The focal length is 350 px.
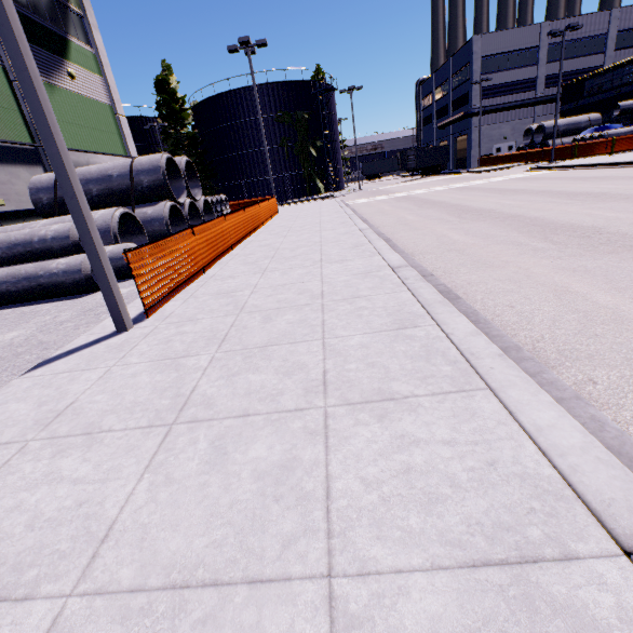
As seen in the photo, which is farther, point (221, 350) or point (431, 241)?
point (431, 241)

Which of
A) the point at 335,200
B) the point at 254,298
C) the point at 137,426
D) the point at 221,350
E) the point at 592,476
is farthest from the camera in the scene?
the point at 335,200

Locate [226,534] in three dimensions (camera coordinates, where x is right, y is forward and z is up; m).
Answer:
(-0.48, 1.80, -1.15)

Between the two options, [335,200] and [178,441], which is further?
[335,200]

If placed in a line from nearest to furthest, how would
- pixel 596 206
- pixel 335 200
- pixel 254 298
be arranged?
pixel 254 298
pixel 596 206
pixel 335 200

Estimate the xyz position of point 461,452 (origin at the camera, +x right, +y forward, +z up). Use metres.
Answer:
(0.87, 2.10, -0.82)

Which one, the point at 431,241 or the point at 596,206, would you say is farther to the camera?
the point at 596,206

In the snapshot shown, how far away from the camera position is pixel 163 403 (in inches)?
122

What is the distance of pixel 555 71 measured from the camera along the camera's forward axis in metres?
44.6

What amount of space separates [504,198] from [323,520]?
54.0ft

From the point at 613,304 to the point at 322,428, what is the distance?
4.04 m

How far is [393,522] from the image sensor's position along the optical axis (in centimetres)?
174

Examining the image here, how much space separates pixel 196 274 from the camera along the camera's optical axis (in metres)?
7.79

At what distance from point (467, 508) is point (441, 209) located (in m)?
14.8

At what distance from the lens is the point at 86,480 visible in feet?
7.60

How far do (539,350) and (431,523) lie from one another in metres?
2.55

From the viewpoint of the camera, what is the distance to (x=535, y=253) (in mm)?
6685

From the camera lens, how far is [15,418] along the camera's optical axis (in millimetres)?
3219

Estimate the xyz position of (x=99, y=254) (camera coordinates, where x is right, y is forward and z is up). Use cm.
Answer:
(-300, 472, 86)

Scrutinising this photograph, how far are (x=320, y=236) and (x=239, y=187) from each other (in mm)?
34645

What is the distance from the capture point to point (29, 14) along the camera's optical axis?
629 inches

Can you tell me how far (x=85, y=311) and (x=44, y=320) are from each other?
2.59 ft

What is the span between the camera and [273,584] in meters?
1.54
